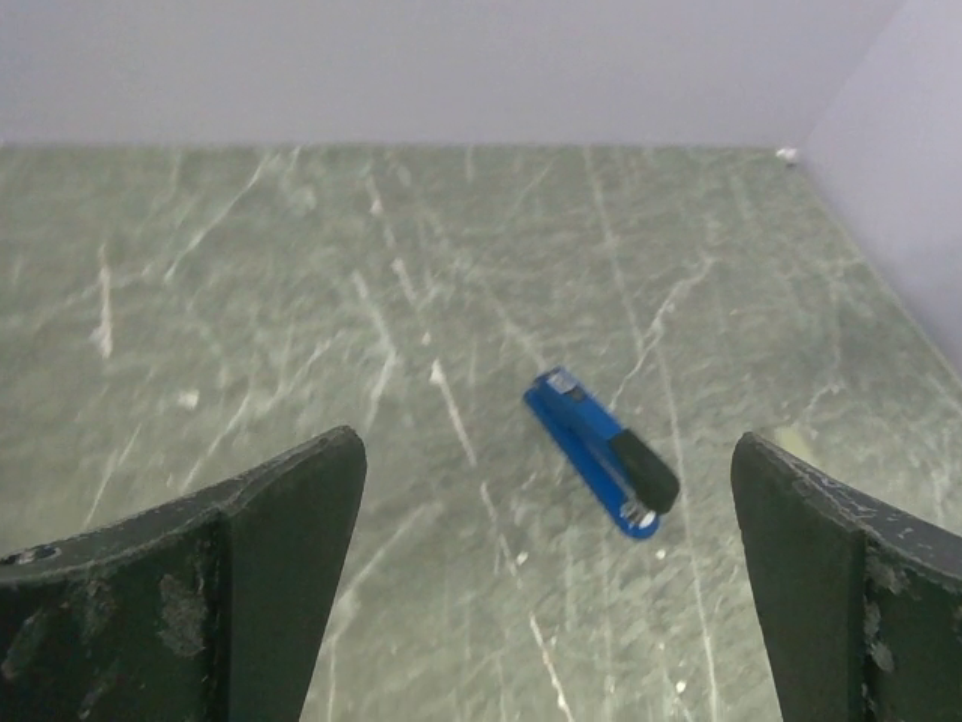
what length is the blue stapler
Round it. I'd put the blue stapler at 0.14 metres.
